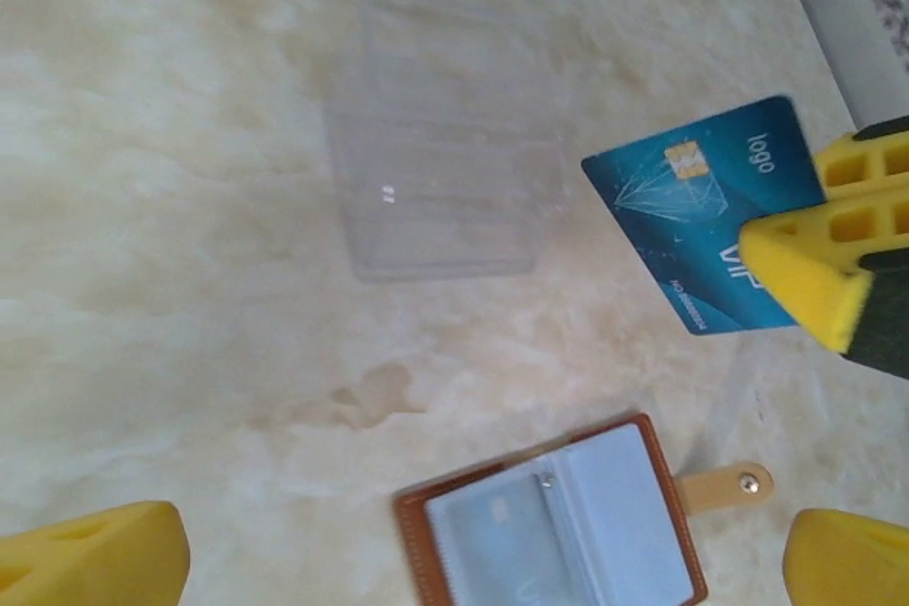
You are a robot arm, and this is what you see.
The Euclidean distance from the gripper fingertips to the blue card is 116 millimetres.
